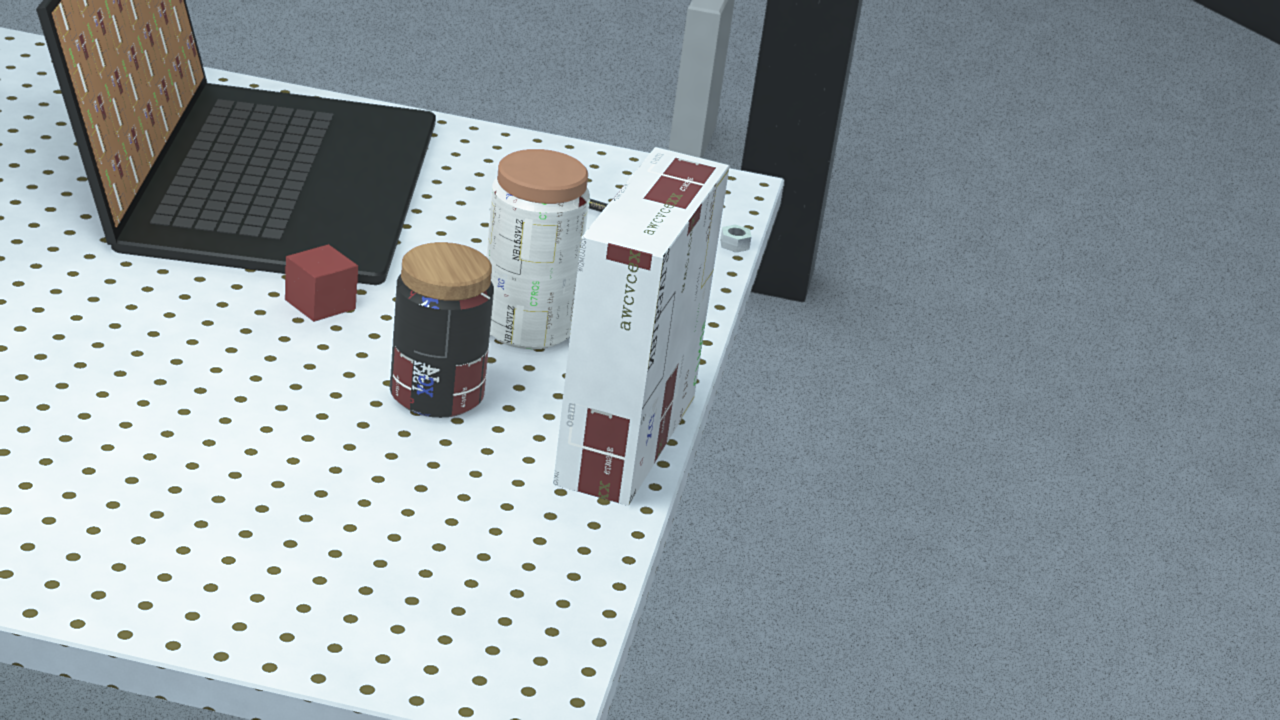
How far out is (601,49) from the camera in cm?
395.5

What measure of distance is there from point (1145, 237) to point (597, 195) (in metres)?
1.805

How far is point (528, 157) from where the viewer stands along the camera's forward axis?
1.667m

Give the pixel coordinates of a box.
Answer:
[638, 323]

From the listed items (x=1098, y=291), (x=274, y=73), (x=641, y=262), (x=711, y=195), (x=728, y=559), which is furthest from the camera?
(x=274, y=73)

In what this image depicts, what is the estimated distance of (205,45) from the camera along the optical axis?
375.5 centimetres

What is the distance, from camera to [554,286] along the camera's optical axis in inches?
65.75

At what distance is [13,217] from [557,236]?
0.491m

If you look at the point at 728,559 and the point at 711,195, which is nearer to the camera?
the point at 711,195

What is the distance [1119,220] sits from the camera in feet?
11.724

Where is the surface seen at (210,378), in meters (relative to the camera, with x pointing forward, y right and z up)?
(1.608, -0.329, -0.014)

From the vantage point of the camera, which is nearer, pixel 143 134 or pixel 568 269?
pixel 568 269

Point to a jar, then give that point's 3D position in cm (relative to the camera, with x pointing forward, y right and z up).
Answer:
(536, 246), at (164.7, -8.1, 8.9)

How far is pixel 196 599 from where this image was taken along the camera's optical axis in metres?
1.376

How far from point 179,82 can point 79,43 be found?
0.247 metres

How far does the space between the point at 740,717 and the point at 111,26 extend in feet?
3.416

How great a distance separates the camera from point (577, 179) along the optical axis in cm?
164.3

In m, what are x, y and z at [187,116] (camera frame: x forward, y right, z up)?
(1.971, -0.424, 0.228)

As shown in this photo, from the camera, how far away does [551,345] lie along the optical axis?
5.584 ft
